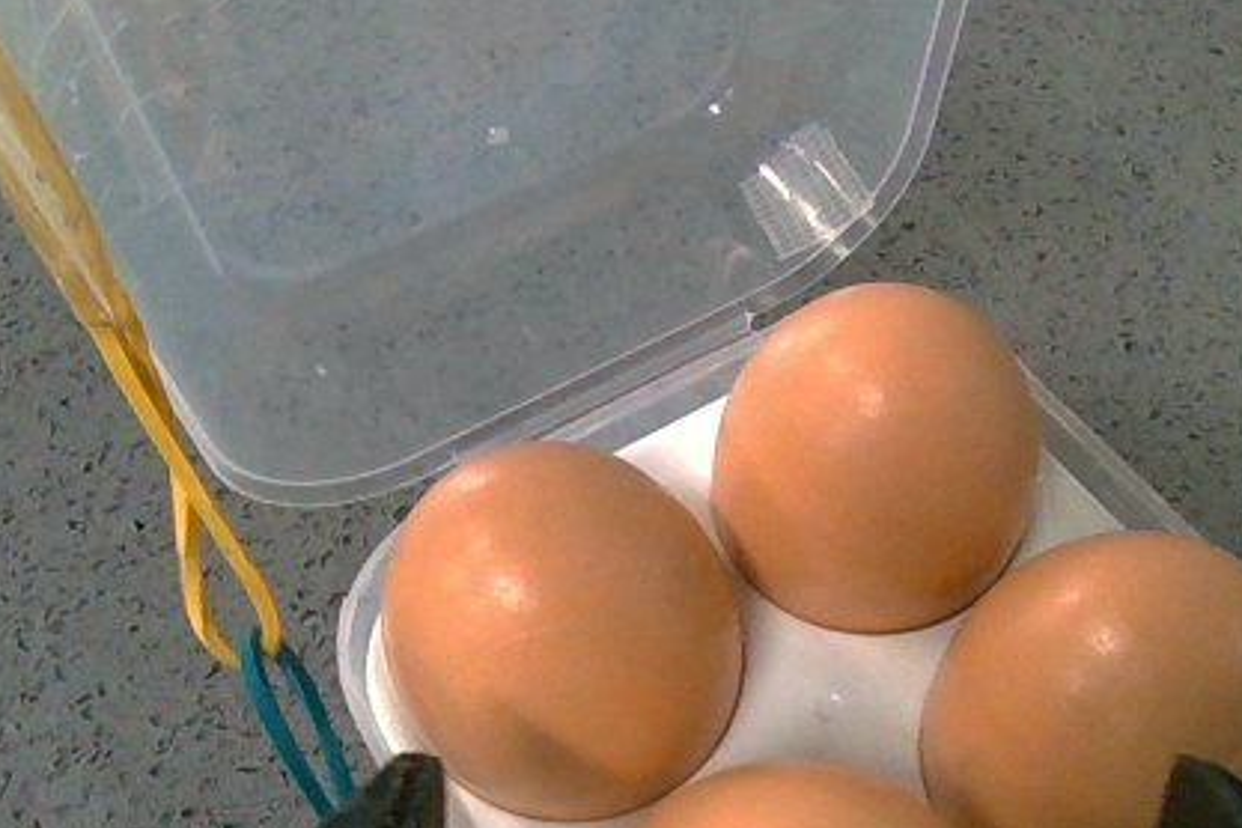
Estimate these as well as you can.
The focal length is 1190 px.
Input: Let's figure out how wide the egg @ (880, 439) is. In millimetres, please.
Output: 39
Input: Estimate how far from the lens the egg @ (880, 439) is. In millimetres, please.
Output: 136
